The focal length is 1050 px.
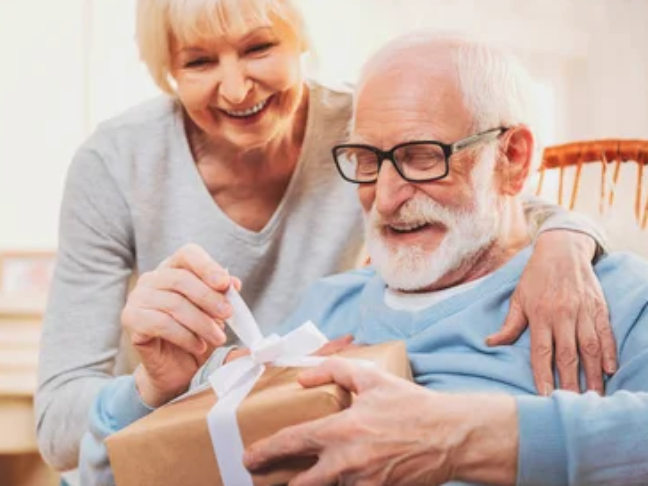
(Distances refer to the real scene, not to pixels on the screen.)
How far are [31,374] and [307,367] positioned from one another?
5.45 ft

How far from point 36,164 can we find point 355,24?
1.14 m

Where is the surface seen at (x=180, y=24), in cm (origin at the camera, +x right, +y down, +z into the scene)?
(-19, -29, 141)

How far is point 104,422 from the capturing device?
118 centimetres

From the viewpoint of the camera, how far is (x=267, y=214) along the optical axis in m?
1.60

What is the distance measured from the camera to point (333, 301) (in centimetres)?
142

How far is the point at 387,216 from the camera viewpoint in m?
1.25

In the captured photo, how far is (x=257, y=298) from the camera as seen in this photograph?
5.25 ft

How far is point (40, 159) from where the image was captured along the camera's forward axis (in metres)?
2.99

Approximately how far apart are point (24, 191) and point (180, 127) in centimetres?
151

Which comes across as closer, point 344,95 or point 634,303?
point 634,303

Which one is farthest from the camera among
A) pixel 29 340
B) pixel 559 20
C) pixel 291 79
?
pixel 559 20

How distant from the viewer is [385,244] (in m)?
1.27

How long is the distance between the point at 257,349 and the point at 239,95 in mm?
475

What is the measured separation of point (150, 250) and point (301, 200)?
0.24 meters

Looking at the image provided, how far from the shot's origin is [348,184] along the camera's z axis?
1.59m

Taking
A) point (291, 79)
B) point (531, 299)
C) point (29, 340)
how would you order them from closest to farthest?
point (531, 299), point (291, 79), point (29, 340)

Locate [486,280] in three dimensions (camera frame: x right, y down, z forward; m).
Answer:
(0.19, 0.04, 1.25)

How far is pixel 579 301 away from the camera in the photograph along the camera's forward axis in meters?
1.11

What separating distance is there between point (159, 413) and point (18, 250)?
79.6 inches

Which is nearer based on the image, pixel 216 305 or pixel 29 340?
pixel 216 305

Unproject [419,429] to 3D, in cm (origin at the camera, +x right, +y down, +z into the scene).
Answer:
(8, 16, 91)

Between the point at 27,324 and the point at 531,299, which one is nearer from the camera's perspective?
the point at 531,299
